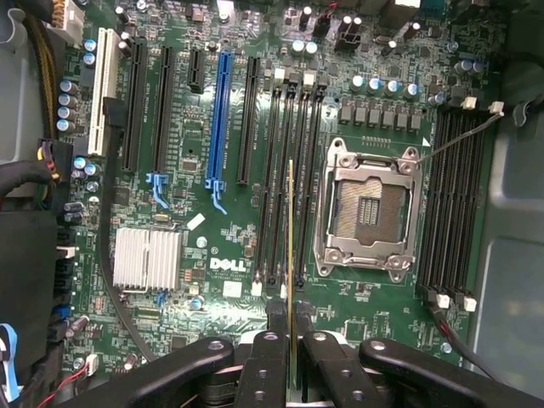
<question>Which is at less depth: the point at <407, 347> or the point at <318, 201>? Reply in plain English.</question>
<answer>Going with the point at <407, 347>.</answer>
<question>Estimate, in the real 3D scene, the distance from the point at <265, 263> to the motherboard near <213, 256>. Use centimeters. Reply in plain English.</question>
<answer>Just about 3.9 cm.</answer>
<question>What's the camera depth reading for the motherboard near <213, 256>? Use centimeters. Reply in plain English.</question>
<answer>The depth is 24.9 cm.</answer>
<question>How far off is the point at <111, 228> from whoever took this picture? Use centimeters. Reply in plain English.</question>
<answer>Around 24.5 cm.</answer>
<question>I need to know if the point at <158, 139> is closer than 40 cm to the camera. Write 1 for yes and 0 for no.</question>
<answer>1</answer>
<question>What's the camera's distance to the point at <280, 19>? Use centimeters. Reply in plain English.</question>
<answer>That's 24.4 cm.</answer>
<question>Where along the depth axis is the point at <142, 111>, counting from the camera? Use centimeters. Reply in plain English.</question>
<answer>The point at <142, 111> sits about 24.1 cm away.</answer>
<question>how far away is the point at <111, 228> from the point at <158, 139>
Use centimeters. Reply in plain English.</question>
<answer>Straight line: 7.4 cm.</answer>
